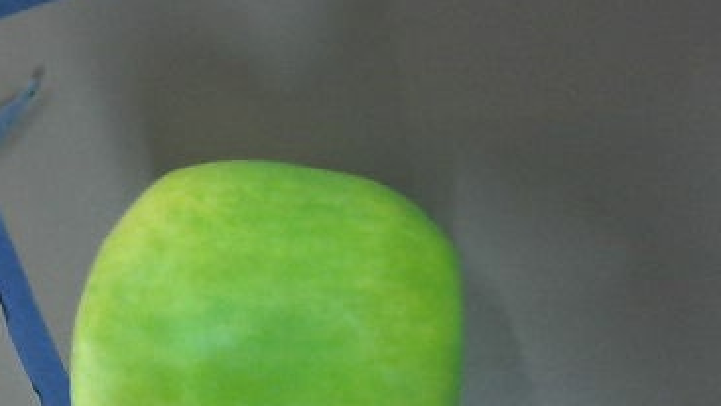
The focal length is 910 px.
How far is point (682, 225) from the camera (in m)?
0.210
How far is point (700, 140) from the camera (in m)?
0.206
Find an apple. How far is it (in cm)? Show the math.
Pixel: (266, 343)
Opposite edges: (71, 378), (459, 378)
Size in the image = 459 - 71 = 388 px
True size ≈ 6.9 cm
Distance from the camera = focal length · true size / size in the image = 910 · 6.9 / 388 = 16.2 cm
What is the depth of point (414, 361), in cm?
15.7
